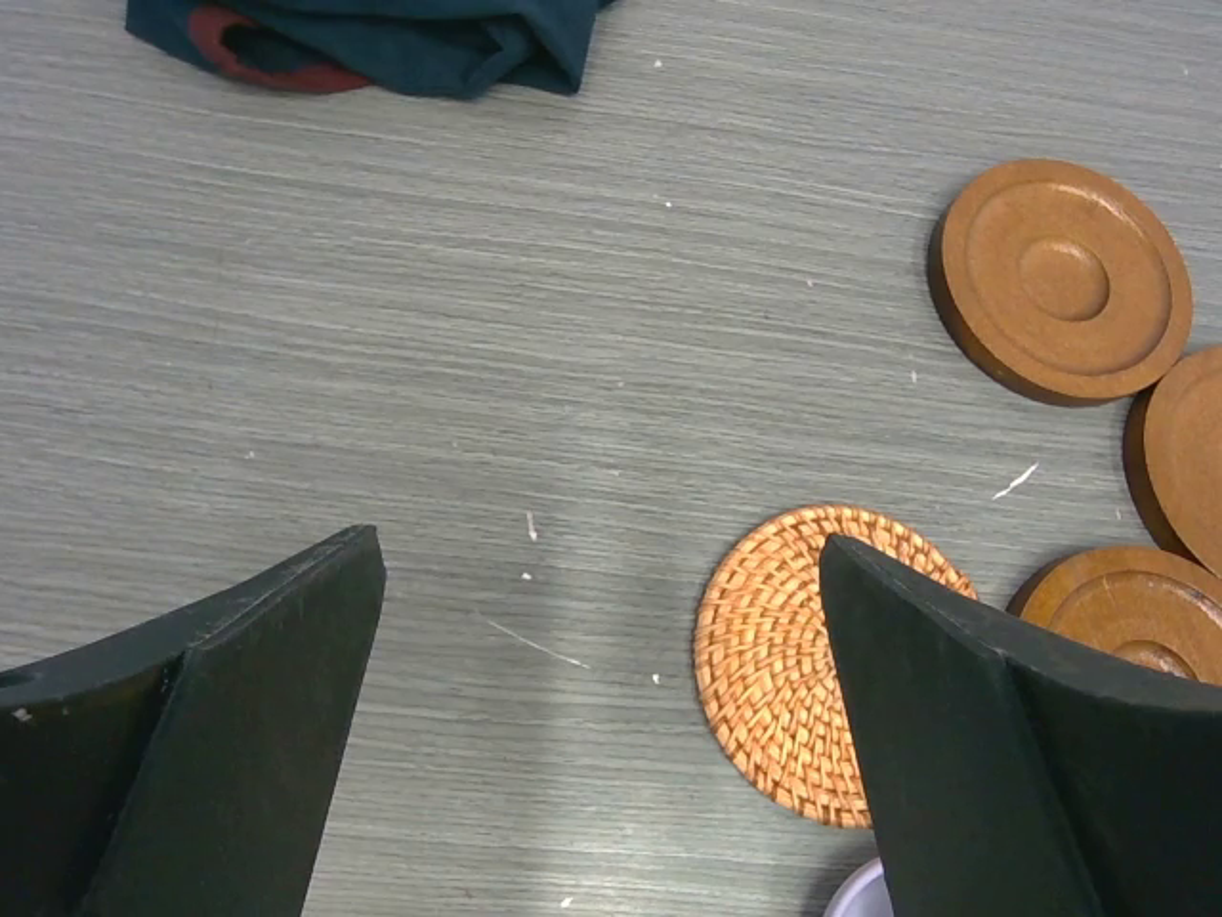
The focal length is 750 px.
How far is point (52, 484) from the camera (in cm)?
24.9
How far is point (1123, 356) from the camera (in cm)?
29.7
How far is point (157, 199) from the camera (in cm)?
28.3
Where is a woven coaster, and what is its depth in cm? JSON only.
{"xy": [783, 660], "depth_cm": 25.3}
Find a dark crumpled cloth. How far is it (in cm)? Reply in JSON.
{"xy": [384, 41], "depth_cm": 29.5}
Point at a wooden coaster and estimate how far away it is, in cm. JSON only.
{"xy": [1060, 277], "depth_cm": 30.8}
